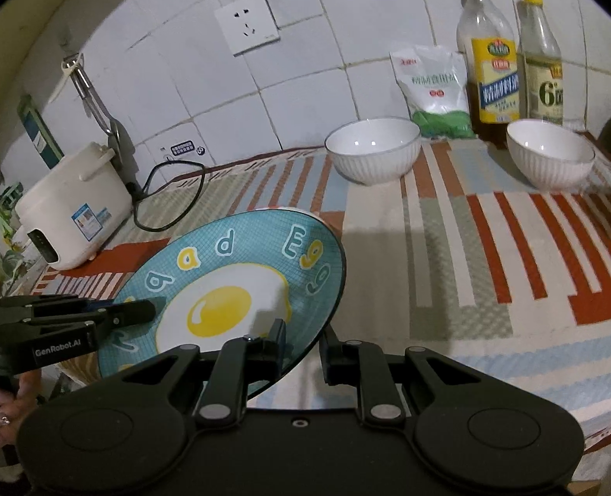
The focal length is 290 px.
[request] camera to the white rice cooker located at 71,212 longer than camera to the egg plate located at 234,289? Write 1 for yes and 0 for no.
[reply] 1
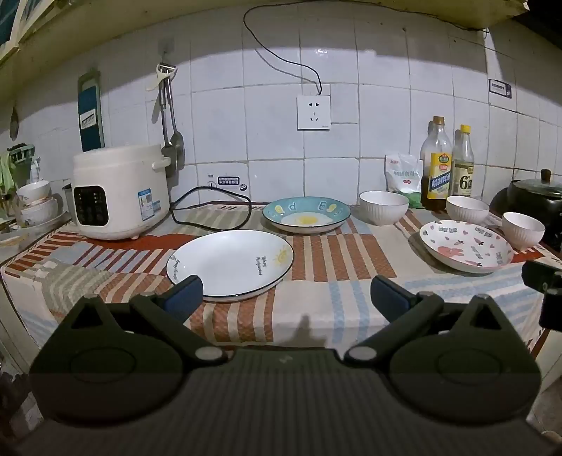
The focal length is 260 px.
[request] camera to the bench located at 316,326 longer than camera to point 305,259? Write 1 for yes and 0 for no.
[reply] 0
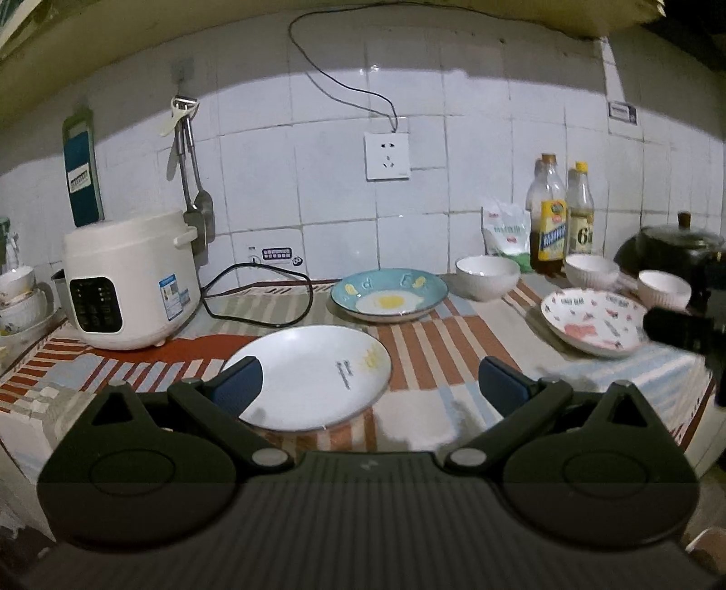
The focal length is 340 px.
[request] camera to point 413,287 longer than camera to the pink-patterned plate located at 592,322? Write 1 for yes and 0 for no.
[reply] 1
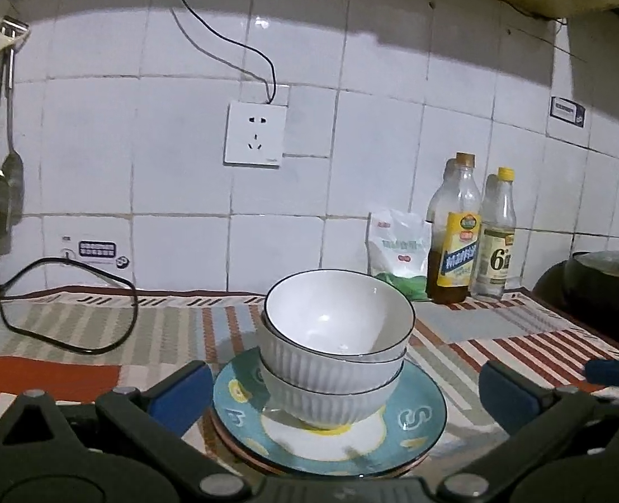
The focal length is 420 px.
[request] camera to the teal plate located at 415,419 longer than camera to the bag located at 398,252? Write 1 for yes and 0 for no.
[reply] 0
